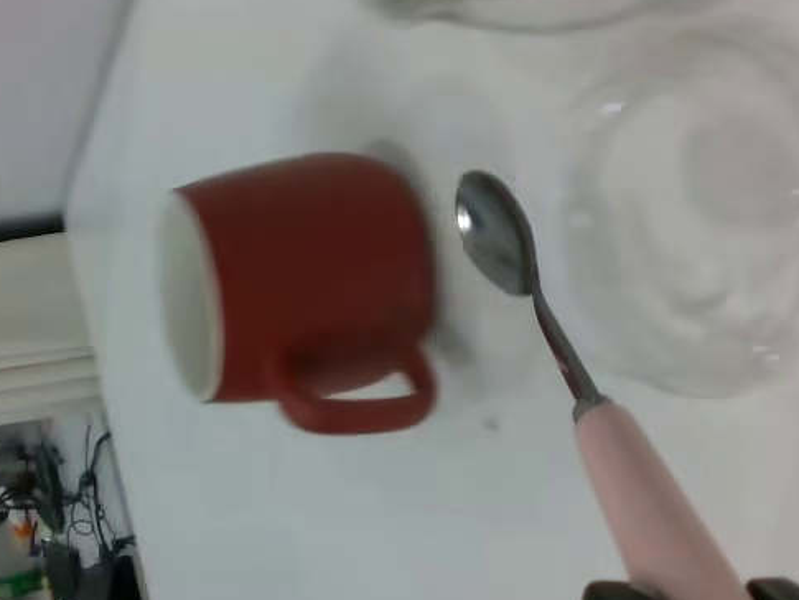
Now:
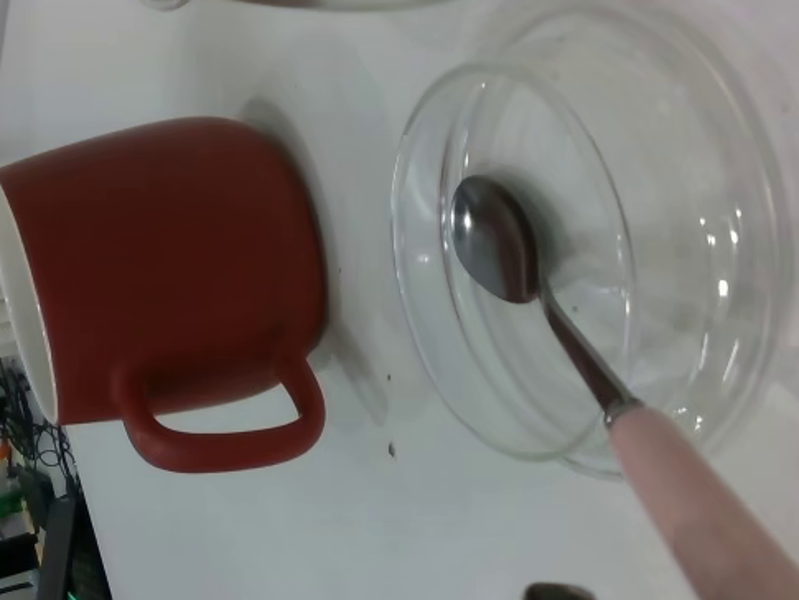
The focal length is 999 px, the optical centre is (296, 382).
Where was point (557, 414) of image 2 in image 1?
[655, 362]
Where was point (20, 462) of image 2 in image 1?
[45, 537]
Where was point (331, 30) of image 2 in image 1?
[453, 78]
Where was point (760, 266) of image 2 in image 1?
out of view
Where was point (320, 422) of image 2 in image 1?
[434, 395]
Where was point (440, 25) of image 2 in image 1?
[557, 65]
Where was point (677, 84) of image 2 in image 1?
[758, 90]
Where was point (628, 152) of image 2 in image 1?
[718, 144]
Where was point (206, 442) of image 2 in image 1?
[347, 407]
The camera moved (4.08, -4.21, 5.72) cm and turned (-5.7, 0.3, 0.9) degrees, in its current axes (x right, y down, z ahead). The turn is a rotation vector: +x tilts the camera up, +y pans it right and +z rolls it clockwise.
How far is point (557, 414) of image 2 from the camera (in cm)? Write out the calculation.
In image 1: (655, 362)
Lens distortion: small
Corrected for the turn = (655, 362) rotated by (5.7, -0.3, -0.9) degrees = (651, 257)
Parallax in y = 257 - 414 = -157 px
Pixels from centre = 257 - 382 = -125 px
Depth = (focal length · move down - pixels from centre · move ahead) / parallax = (999 · (-4.21) - (-125) · 5.72) / (-157) = (-4205.79 - (-715)) / (-157) = -3490.79 / (-157) = 22.2 cm
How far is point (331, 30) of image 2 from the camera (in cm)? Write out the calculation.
In image 1: (453, 78)
Lens distortion: small
Corrected for the turn = (453, 78) rotated by (5.7, -0.3, -0.9) degrees = (448, -37)
Parallax in x = 448 - 331 = 117 px
Pixels from centre = 448 - 296 = 152 px
Depth = (focal length · move right - pixels from centre · move ahead) / parallax = (999 · 4.08 - 152 · 5.72) / 117 = (4075.92 - 869.44) / 117 = 3206.48 / 117 = 27.4 cm
